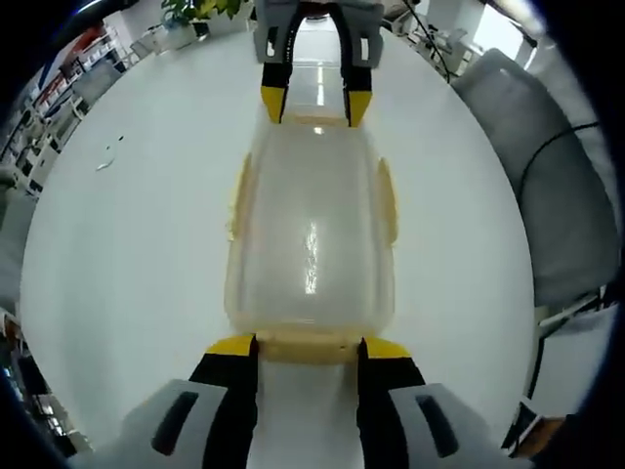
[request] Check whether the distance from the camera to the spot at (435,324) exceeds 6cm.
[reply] yes
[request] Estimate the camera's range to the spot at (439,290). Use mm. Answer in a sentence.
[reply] Along the camera's viewing axis, the spot at (439,290) is 131mm out.
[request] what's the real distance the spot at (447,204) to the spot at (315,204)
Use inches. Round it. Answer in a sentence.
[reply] The spot at (447,204) and the spot at (315,204) sit about 5in from each other.
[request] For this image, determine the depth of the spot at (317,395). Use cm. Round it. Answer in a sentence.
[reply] The range from the camera to the spot at (317,395) is 11cm.
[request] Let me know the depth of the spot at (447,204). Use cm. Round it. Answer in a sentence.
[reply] Seen from the camera, the spot at (447,204) lies at a depth of 15cm.
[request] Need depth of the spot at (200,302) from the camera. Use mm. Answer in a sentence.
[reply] The spot at (200,302) has a depth from the camera of 128mm.
